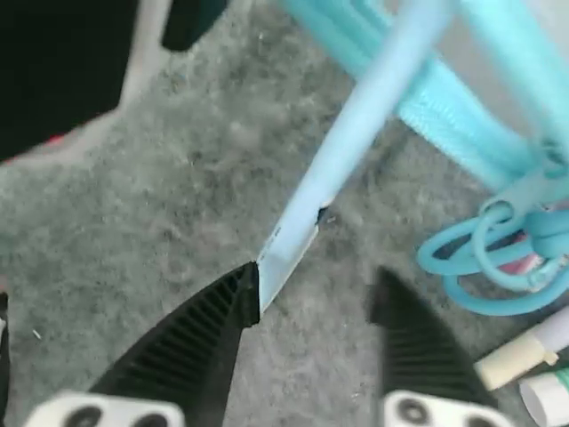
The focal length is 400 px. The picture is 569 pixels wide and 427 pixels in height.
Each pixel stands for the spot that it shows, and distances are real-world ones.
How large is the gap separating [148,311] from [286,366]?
2.53 inches

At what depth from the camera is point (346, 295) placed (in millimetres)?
171

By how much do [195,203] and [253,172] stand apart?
28mm

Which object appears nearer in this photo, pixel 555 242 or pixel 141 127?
pixel 555 242

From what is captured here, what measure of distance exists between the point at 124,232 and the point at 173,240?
0.020m

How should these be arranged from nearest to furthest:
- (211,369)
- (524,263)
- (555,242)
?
(211,369) < (555,242) < (524,263)

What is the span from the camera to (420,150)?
0.532 ft

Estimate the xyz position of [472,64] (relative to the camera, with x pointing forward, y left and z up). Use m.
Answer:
(0.157, -0.070, 0.058)

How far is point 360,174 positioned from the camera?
164 mm

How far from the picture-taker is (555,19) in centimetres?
15.5

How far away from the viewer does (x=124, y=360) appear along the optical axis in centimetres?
8.7

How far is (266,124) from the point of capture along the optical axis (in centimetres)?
16.1

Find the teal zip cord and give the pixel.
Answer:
[498, 258]

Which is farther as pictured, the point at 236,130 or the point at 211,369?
the point at 236,130

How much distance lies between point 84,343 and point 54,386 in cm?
2.5

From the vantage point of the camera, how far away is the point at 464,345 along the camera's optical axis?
0.174 metres

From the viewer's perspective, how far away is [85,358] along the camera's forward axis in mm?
176

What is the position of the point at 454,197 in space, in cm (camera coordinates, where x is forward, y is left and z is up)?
(16.5, -6.6, 0.7)
